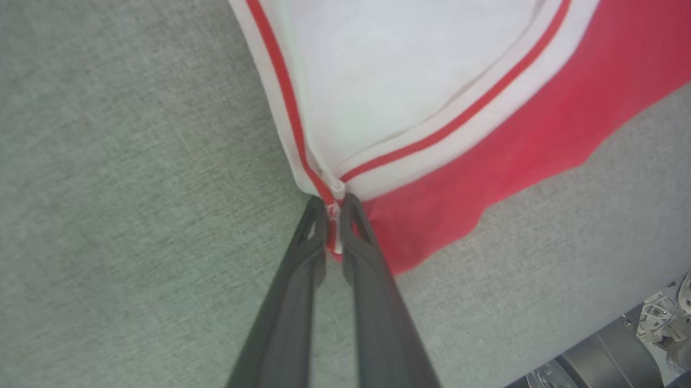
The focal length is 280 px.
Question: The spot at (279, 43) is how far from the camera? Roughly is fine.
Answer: 0.08 metres

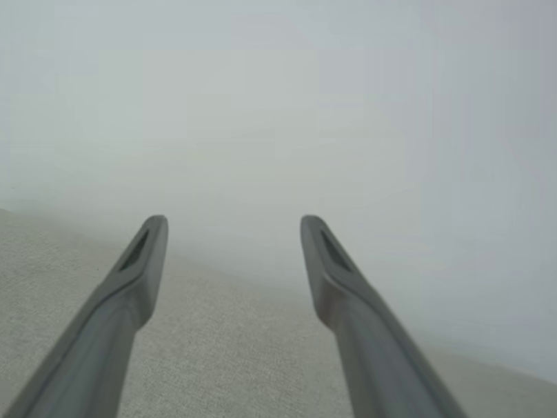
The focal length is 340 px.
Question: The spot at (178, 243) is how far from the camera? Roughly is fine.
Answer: 0.65 metres

